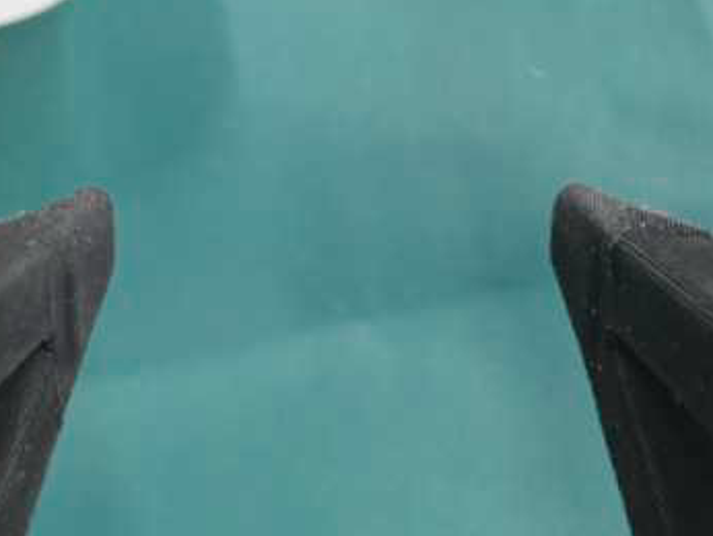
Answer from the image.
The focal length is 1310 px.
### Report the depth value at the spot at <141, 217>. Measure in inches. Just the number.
12.1

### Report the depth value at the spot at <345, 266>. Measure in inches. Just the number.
11.8

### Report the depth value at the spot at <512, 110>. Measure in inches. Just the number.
12.0

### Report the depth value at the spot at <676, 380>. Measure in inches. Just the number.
4.9

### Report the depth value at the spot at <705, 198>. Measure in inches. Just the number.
11.6

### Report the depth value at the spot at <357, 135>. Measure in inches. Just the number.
12.1

